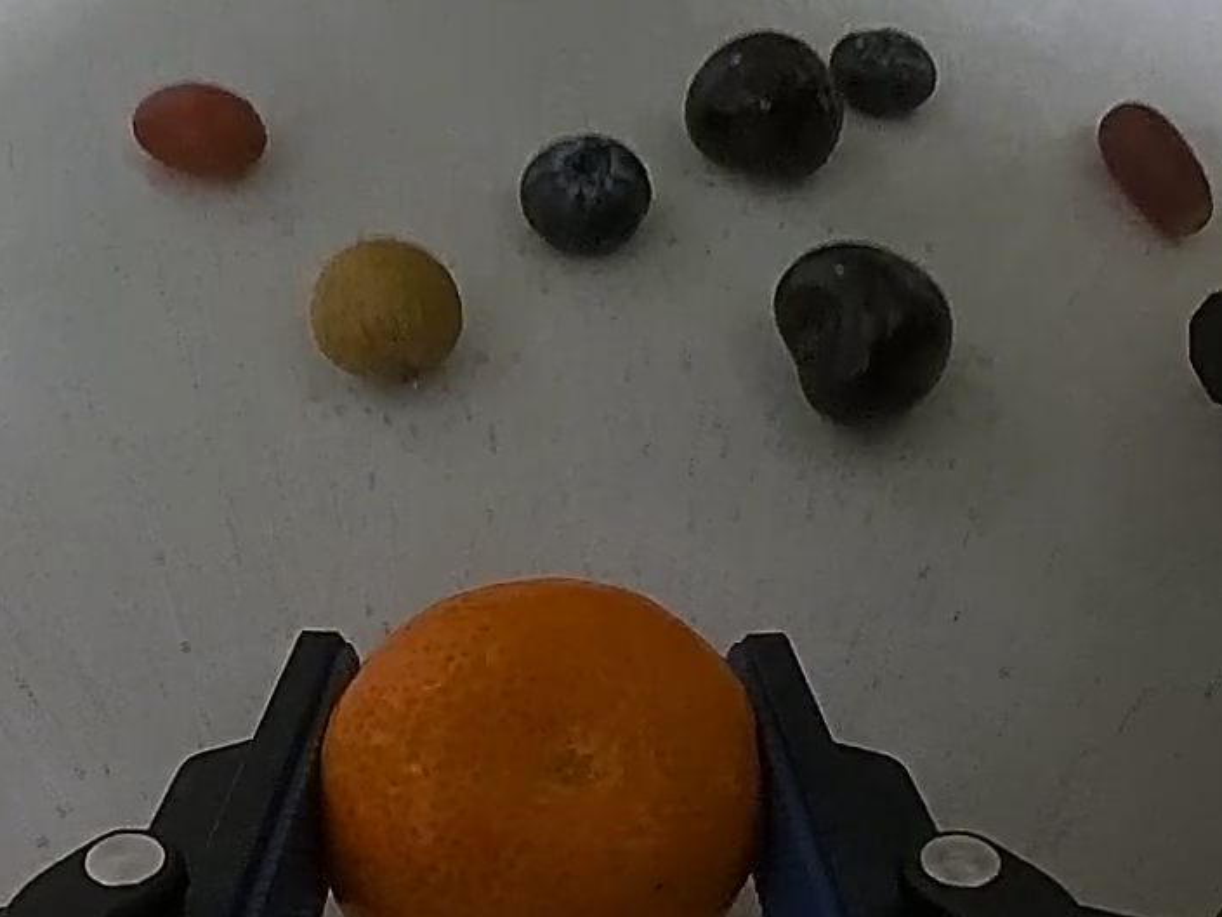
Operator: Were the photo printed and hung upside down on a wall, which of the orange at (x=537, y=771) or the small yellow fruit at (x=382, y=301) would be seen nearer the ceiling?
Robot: the orange
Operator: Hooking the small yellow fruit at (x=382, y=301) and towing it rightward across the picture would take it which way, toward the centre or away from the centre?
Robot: toward the centre
